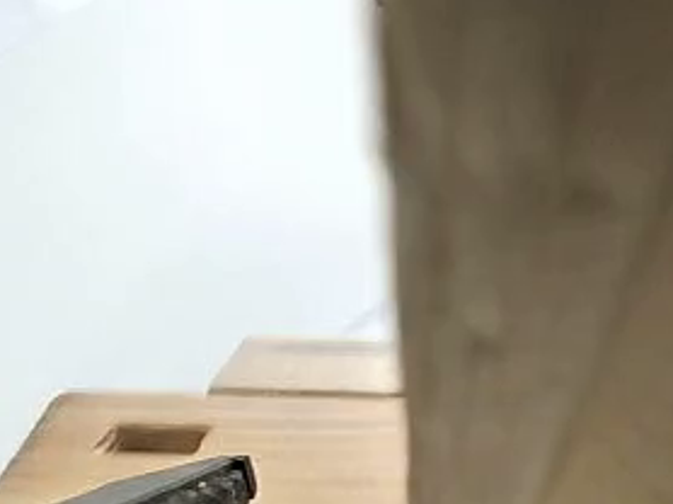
(1) Please determine whether pixel (623, 23) is closer to the camera than pixel (78, 466). (yes/no)
Solution: yes
